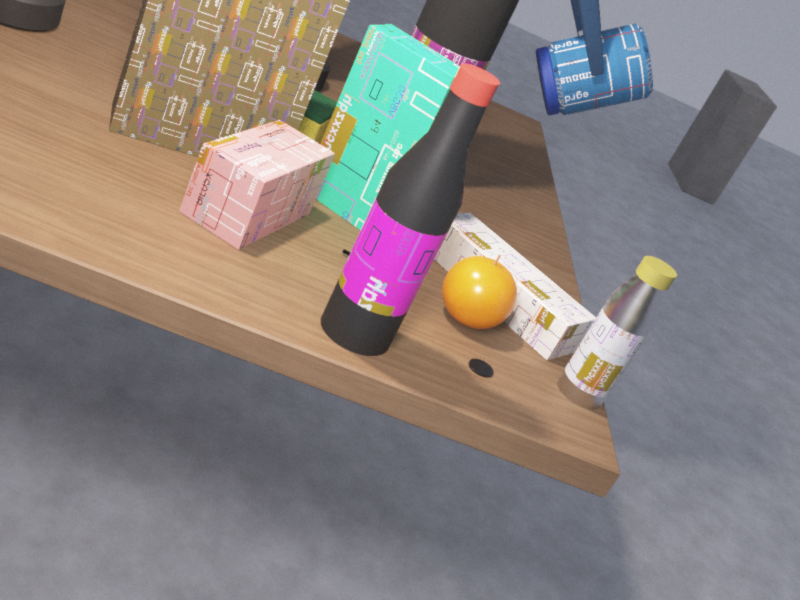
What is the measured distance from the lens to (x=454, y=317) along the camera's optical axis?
2.862 feet

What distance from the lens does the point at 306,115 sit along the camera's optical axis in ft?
3.44

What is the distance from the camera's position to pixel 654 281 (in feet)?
2.61

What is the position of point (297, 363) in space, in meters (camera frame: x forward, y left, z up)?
(0.754, 0.078, -0.048)

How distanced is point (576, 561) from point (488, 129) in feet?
2.66

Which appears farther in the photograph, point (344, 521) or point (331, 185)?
point (344, 521)

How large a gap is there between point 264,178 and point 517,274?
25.9 centimetres

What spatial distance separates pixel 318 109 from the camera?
41.95 inches

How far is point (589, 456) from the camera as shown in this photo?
79.0 centimetres

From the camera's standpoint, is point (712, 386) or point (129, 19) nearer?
point (129, 19)

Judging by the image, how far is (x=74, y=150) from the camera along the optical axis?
0.85 metres

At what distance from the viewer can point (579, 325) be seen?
892 mm

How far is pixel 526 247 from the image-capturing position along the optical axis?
42.96 inches

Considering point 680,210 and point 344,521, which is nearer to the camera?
point 344,521

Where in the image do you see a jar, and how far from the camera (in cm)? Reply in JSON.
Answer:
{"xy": [603, 89], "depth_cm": 114.6}

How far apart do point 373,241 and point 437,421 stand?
0.15 m

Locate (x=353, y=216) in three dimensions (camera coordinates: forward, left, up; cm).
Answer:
(95.4, 4.5, 8.0)

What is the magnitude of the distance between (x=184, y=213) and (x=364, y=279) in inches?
7.48

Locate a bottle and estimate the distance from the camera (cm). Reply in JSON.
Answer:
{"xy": [407, 223], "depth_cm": 71.7}
